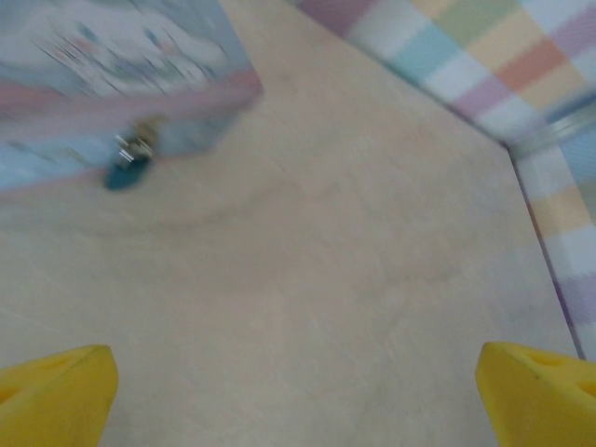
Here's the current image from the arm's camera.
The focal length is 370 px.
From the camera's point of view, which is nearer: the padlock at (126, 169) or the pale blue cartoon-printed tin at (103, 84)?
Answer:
Pretty sure it's the pale blue cartoon-printed tin.
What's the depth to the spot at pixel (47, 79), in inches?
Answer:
About 6.3 inches from the camera.
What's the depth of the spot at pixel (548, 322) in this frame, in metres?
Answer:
Around 0.579 metres.
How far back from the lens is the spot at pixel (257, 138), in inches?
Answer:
It's about 13.2 inches away.
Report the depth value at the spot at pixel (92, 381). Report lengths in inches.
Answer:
Roughly 3.3 inches.
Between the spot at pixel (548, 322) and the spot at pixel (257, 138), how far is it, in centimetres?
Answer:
Around 55.6 centimetres.
